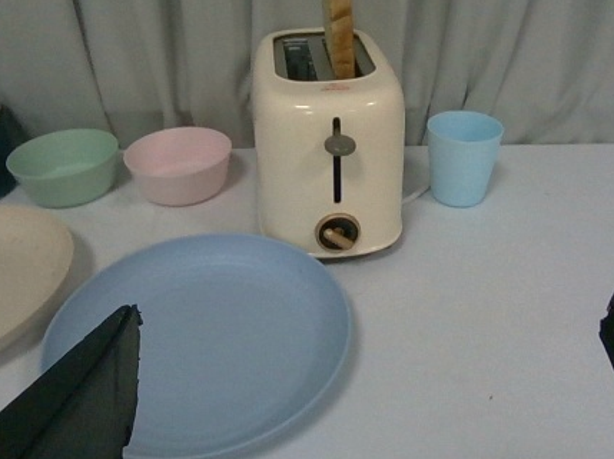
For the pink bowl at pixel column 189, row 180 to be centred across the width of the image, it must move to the right.
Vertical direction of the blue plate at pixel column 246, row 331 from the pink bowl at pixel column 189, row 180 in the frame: down
